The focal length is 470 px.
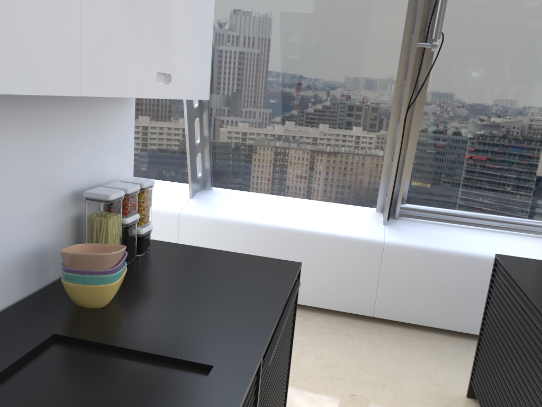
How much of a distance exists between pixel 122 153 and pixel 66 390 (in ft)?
3.76

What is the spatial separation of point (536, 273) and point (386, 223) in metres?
1.34

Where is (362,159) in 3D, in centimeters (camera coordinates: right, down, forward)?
(70, -34, 362)

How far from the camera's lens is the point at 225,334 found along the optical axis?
1406 mm

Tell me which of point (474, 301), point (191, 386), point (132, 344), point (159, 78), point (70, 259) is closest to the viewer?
point (191, 386)

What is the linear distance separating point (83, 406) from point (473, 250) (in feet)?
9.32

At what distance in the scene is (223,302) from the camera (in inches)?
63.8

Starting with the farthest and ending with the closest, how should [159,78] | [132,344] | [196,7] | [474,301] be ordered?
[474,301]
[196,7]
[159,78]
[132,344]

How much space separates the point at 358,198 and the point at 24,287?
273cm

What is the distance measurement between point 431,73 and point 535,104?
721mm

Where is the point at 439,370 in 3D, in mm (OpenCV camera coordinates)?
(1045, 1035, 2909)

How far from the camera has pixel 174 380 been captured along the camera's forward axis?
3.92ft

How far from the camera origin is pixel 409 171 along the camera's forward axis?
11.7ft

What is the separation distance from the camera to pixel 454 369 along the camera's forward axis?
294cm

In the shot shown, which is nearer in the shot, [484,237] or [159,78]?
[159,78]

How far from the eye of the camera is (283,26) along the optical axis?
3.29 metres

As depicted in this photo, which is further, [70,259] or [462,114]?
[462,114]

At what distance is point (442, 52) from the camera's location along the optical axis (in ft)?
10.3

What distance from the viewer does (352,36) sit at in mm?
3219

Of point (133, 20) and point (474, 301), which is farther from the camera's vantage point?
point (474, 301)

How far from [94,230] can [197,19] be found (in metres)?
0.88

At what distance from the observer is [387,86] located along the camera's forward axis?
10.9 ft

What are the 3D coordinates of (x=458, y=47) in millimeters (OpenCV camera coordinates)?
(1240, -1030, 3102)
